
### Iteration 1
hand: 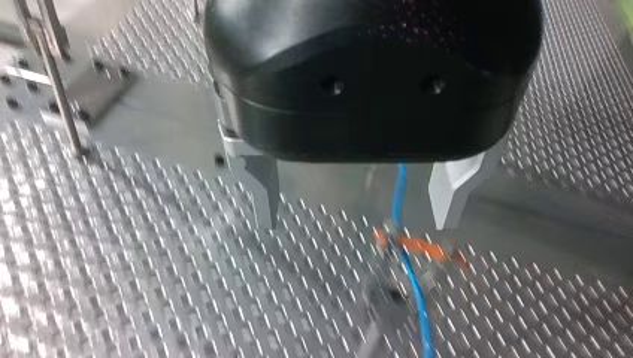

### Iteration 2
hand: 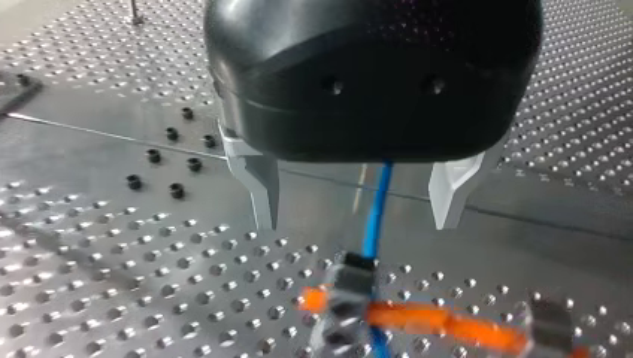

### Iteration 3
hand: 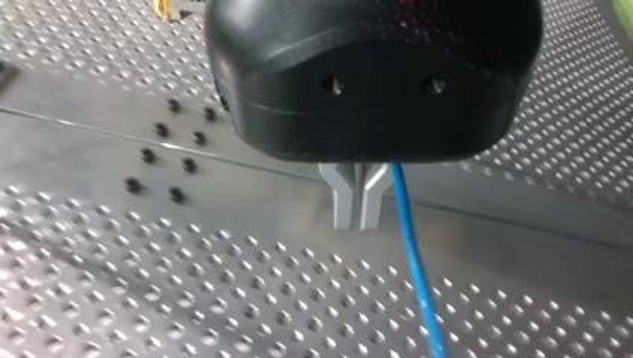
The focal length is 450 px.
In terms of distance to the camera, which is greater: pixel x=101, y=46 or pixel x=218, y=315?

Pixel x=101, y=46.

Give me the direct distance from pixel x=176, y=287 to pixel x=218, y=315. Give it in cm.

Approx. 3.2 cm.

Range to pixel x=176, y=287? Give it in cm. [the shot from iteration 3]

Approx. 27.9 cm.

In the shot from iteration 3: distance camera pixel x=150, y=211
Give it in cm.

Approx. 31.2 cm.

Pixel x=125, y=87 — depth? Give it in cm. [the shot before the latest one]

Approx. 40.1 cm.

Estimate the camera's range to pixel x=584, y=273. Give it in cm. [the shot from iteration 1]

Approx. 41.5 cm.

